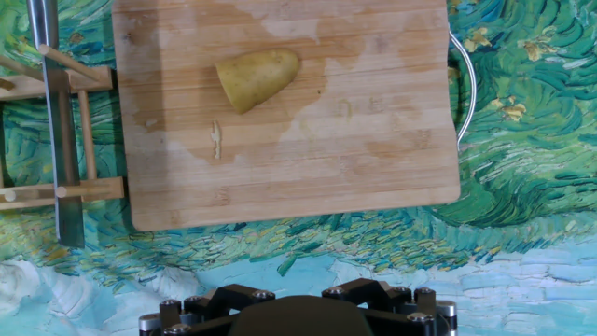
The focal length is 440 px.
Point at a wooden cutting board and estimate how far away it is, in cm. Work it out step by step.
Location: (342, 147)
Opposite edges: (122, 116), (448, 89)
Size in the image = sqrt((448 - 122)^2 + (116 - 89)^2) = 327 px
True size ≈ 31.8 cm
Distance from the camera = focal length * true size / size in the image = 440 * 31.8 / 327 = 42.8 cm
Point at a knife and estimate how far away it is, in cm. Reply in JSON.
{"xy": [67, 233], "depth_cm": 36.1}
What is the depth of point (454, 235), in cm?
45.1
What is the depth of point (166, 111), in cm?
42.7
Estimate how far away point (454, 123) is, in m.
0.456
